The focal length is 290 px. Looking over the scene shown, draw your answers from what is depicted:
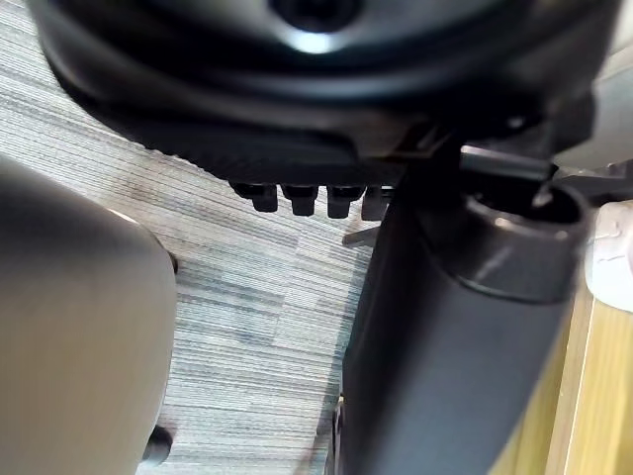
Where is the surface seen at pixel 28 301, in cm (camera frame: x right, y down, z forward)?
(-11.6, 1.8, 11.1)

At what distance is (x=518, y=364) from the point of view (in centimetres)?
3.9

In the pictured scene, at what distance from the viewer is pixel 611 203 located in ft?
0.707

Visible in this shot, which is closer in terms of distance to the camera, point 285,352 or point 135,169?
point 135,169

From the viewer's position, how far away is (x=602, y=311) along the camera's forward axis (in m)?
0.216

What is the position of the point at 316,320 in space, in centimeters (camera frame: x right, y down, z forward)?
(-2.4, 13.7, 60.1)

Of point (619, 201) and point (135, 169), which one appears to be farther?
point (135, 169)

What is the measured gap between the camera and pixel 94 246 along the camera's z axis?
151 mm

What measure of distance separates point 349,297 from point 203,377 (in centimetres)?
31.4

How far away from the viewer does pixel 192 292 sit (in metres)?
0.511

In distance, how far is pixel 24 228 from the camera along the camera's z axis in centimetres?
11.2

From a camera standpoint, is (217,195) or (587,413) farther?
(217,195)

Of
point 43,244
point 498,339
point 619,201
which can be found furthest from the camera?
point 619,201

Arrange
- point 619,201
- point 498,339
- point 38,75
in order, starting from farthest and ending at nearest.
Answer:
point 38,75, point 619,201, point 498,339

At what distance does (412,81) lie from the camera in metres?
0.041

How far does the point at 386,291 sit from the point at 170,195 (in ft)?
1.760

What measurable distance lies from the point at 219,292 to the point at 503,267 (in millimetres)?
541

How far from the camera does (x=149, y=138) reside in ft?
0.174

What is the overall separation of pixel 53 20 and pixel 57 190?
0.145m

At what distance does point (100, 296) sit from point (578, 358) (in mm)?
328

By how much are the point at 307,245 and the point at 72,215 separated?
45.7 centimetres

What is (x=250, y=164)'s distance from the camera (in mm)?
61

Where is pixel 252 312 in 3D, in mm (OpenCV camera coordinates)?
(-143, 111, 551)
